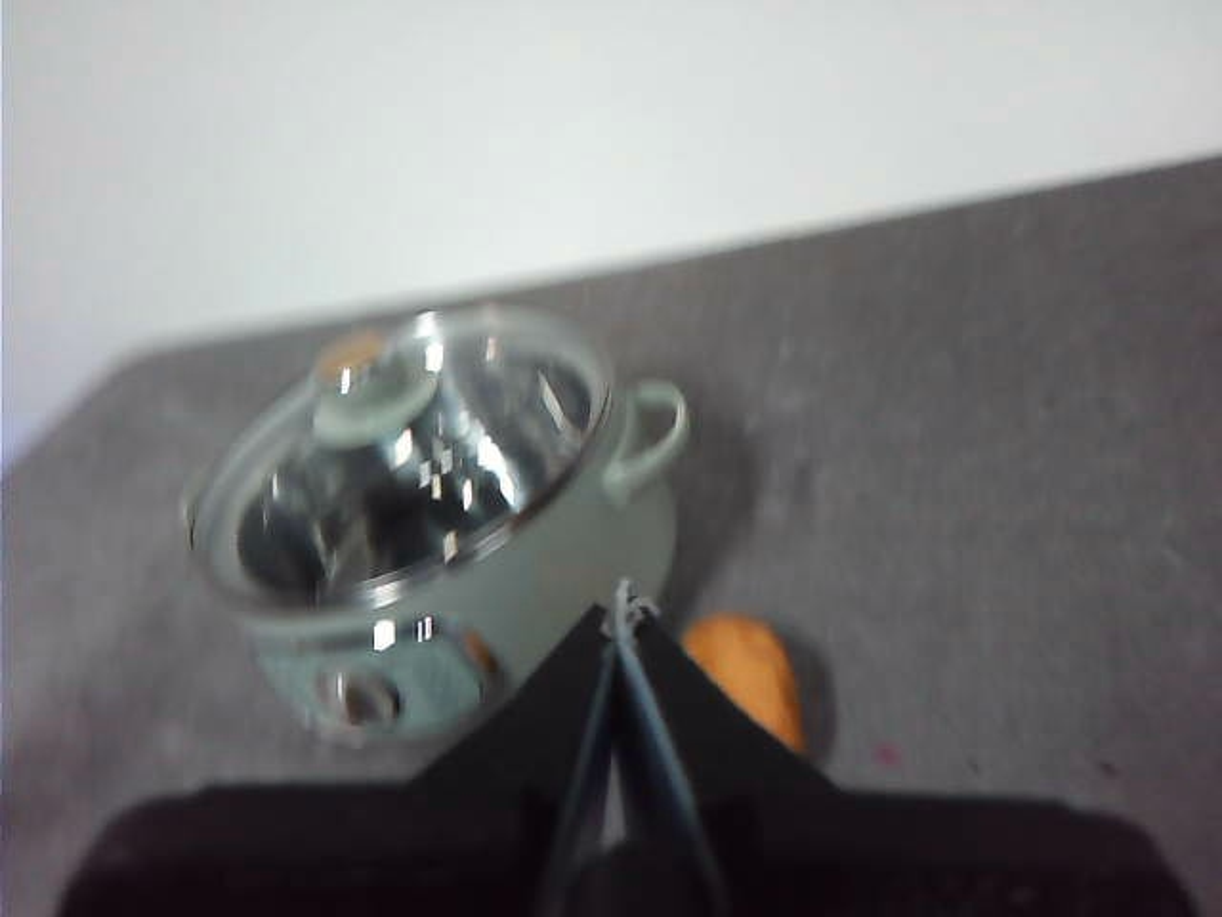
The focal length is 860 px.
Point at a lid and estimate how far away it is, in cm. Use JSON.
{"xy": [392, 469], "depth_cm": 53.3}
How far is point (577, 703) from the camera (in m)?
0.096
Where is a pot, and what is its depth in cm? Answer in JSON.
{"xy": [409, 530], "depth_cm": 54.8}
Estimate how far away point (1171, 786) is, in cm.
34.8
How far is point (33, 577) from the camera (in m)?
0.731
